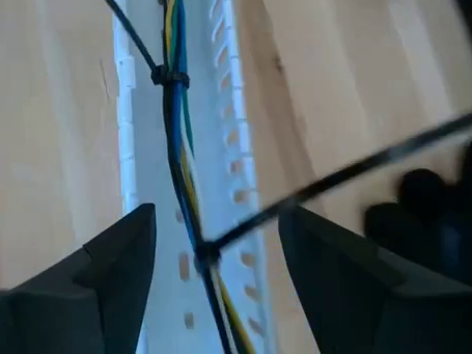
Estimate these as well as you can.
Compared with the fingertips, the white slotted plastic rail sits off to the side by 0.6 inches to the left.
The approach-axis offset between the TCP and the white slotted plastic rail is 1.1 inches.
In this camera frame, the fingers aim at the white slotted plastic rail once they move down.
